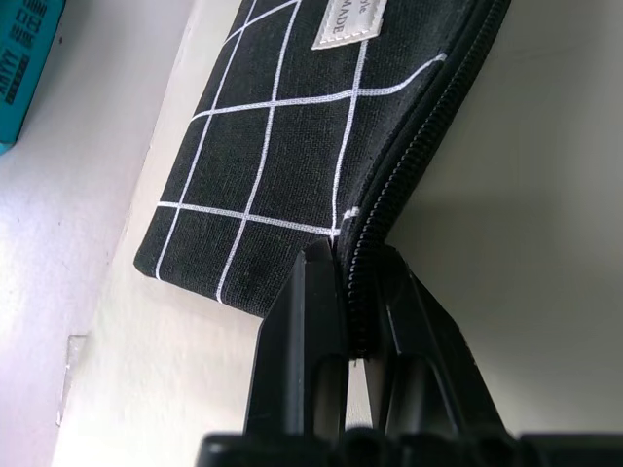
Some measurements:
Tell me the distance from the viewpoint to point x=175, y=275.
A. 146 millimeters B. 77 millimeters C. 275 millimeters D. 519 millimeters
A
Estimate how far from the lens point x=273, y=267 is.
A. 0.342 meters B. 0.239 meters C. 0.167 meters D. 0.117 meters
D
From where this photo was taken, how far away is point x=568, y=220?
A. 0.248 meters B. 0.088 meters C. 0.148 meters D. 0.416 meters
B
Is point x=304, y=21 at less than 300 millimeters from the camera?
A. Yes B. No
A
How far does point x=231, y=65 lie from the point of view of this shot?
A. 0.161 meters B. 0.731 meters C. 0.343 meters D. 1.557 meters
A
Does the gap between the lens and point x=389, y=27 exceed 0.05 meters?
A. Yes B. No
A
